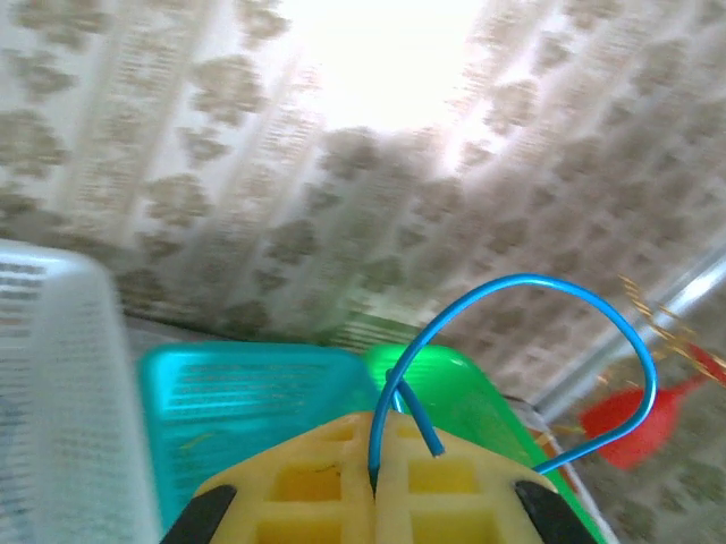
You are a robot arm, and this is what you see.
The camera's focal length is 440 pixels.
What is the true 3D distance from the spot at pixel (666,462) to the spot at pixel (256,334) (millimeters)? Answer in JSON.
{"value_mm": 749}
So how far away from us is the spot at pixel (310,351) in this picture (millimeters)? Answer in JSON.
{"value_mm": 502}
Calculate the distance from the spot at pixel (438,201) to the spot at pixel (310,351). [millimeters] Answer in JSON.
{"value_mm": 251}
Quick one: the spot at pixel (446,74) or the spot at pixel (415,198), which is farther out from the camera? Answer in JSON.
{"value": "spot at pixel (415,198)"}
Give the depth of the spot at pixel (256,334) relative to the camera. [millimeters] Answer in JSON.
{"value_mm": 635}
Which object, the spot at pixel (455,408) or the spot at pixel (438,201), has more distance to the camera? Answer in JSON.
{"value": "spot at pixel (455,408)"}
What is the distance between the camera and the spot at pixel (666,462) (millimeters)? Answer in JSON.
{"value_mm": 778}
I want to know how far the spot at pixel (455,408) is from the spot at pixel (446,74). [millimeters] Answer in JSON.
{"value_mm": 497}
